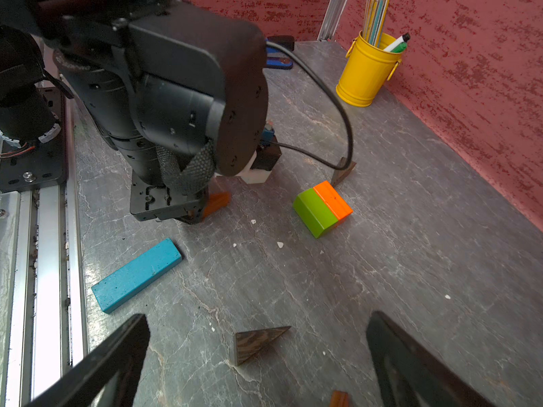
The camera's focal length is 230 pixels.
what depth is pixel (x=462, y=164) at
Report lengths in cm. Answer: 51.3 centimeters
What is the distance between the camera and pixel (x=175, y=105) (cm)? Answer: 11.1 centimeters
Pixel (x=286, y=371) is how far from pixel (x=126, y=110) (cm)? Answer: 26.8 centimeters
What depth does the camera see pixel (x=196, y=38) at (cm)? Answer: 9.5 centimeters
